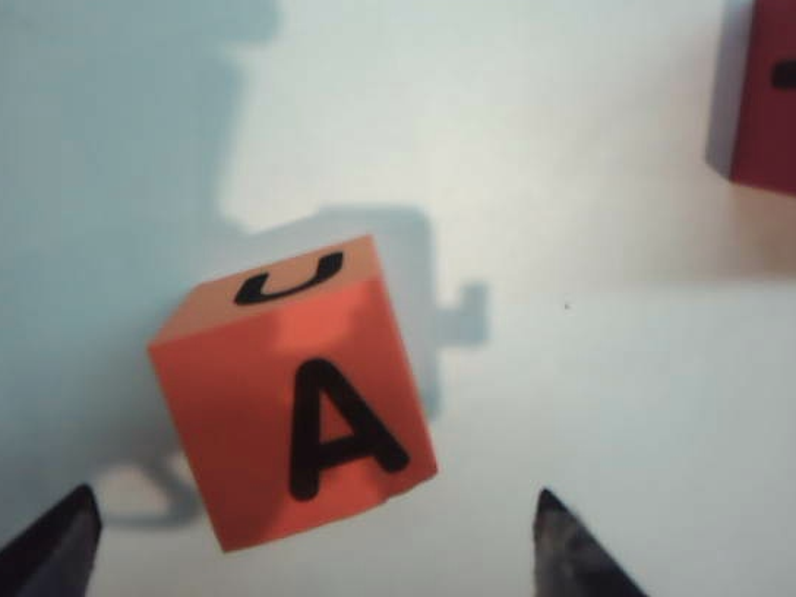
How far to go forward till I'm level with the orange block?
About 2 inches, forward only.

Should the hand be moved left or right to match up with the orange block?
It's left for the orange block.

